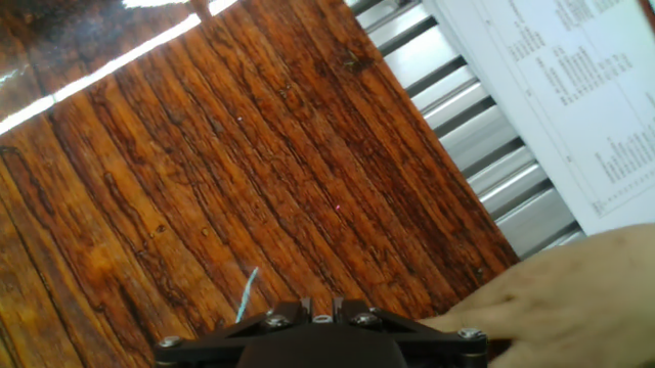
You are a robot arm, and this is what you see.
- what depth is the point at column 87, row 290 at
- Close to 34.3 cm.
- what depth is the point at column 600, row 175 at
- Close to 36.4 cm.
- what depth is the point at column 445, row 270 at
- Close to 35.6 cm.
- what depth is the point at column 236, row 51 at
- Close to 36.3 cm.
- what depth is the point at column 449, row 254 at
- Close to 35.7 cm.
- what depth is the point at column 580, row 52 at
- Close to 37.0 cm.
